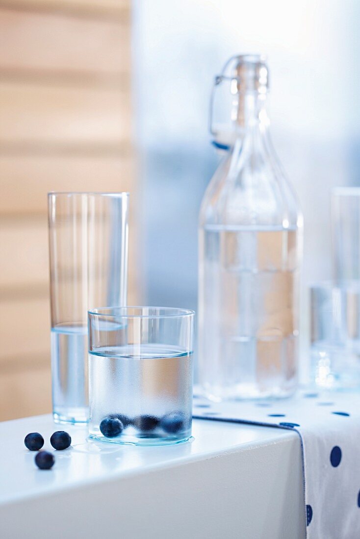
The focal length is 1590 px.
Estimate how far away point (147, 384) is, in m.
1.083
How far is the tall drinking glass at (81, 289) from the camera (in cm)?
115.5
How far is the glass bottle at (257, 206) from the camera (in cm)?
125.5
